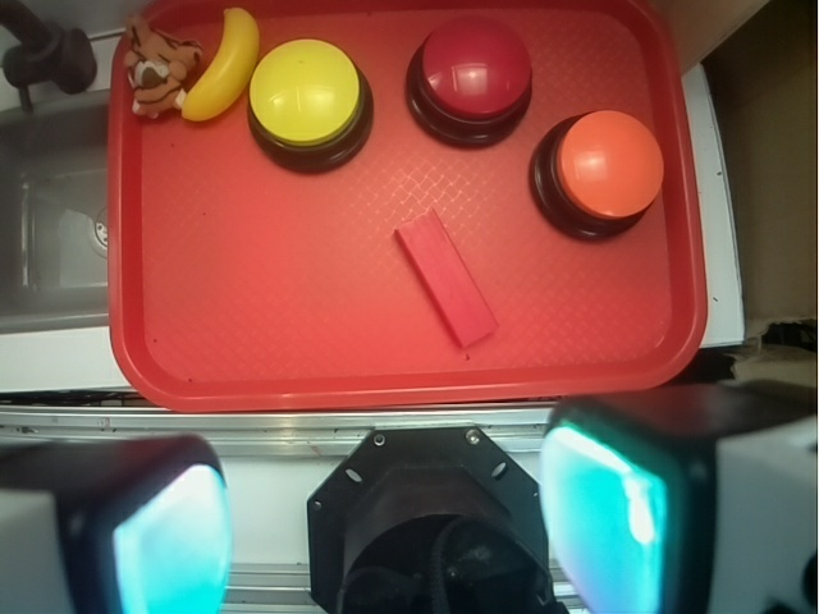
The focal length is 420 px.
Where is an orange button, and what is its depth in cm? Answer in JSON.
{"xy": [603, 172], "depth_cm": 25.8}
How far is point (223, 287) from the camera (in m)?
0.29
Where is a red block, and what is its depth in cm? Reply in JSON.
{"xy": [445, 279], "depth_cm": 27.7}
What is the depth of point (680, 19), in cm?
27.5
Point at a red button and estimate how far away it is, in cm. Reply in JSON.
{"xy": [472, 67], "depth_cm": 26.1}
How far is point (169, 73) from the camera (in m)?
0.27
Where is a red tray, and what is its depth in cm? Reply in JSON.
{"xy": [383, 371], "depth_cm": 28.8}
